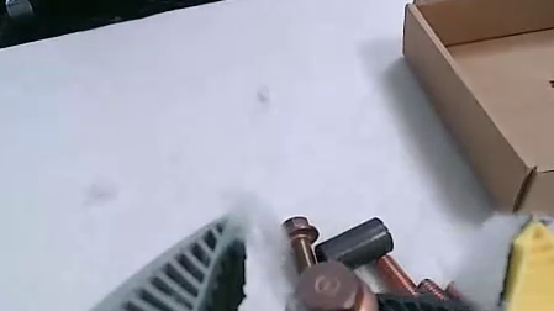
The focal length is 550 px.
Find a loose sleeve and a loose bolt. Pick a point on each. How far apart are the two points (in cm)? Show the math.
Loose sleeve: pixel (353, 242), depth ≈ 26.5 cm
Loose bolt: pixel (301, 232), depth ≈ 28.0 cm
Difference in the image plane ≈ 2.4 cm
Depth difference = 28.0 - 26.5 = 1.5 cm
Total distance = √(difference in the image plane² + depth difference²) = √(2.4² + 1.5²) = 2.8 cm
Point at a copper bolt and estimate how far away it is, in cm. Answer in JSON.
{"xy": [332, 304], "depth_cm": 12.3}
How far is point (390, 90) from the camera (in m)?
0.37
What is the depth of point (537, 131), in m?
0.33
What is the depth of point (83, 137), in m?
0.36
